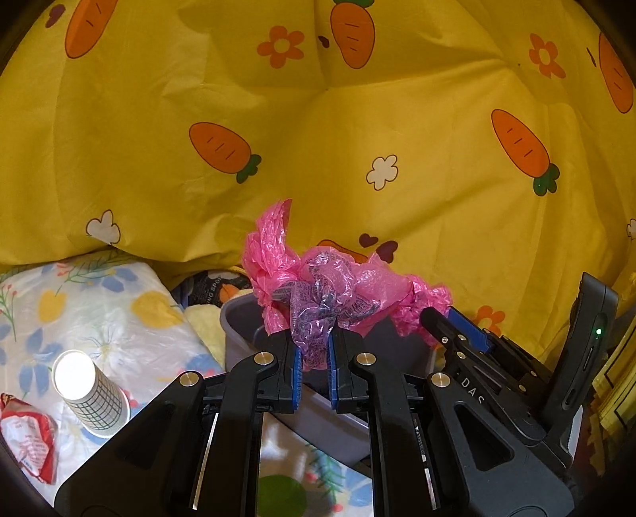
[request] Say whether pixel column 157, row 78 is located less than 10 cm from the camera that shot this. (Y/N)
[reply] N
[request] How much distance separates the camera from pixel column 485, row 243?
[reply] 34.6 cm
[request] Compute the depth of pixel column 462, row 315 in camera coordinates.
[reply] 17.8 cm
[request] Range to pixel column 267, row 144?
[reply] 44.1 cm
